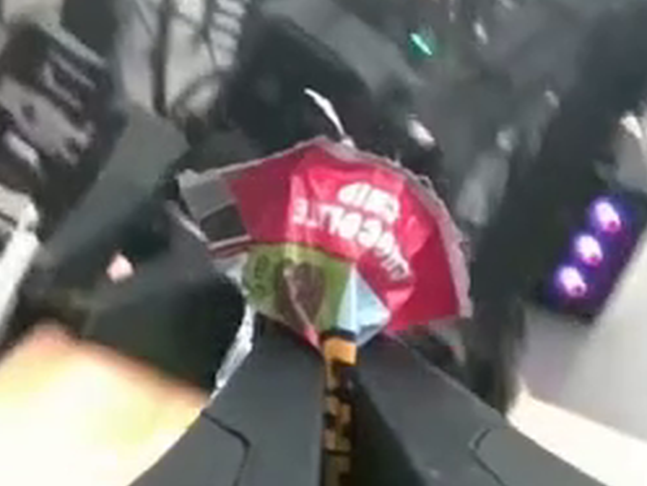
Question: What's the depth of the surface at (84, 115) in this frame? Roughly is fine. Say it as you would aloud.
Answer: Thirty centimetres.

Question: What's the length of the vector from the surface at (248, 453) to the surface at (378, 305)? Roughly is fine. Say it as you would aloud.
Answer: Three centimetres.

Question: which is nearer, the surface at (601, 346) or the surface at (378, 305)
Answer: The surface at (378, 305).

